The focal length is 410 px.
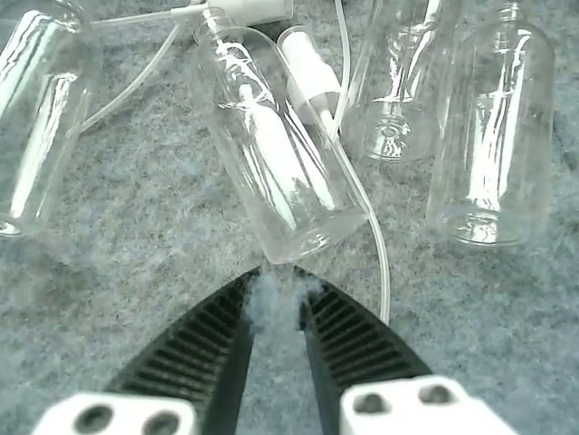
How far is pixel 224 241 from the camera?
0.169m

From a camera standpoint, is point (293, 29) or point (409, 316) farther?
point (293, 29)

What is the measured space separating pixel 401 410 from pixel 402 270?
0.098 meters

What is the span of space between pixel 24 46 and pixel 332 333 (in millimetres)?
156

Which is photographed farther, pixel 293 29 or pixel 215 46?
pixel 293 29

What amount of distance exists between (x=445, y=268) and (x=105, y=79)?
0.177 meters

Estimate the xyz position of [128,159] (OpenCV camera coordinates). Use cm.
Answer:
(-7.1, -2.5, 18.1)

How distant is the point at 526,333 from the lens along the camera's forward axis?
6.32 inches

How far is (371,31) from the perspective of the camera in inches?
7.85

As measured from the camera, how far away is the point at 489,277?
0.168 metres

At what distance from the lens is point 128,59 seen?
0.200 meters

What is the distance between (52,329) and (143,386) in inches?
3.58

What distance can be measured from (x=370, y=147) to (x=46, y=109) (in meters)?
0.132

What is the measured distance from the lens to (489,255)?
0.563 feet

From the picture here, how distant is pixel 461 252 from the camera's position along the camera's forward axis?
172 millimetres

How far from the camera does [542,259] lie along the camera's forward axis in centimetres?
17.2

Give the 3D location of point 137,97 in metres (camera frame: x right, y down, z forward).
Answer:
(-0.072, -0.056, 0.192)

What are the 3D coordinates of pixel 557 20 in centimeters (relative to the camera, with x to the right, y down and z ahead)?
(14.5, -10.7, 22.0)

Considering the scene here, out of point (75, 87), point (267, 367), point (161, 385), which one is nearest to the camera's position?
point (161, 385)

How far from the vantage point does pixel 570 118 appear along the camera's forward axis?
19.7cm

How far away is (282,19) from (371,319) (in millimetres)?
162

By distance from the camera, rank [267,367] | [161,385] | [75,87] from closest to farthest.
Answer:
[161,385]
[267,367]
[75,87]
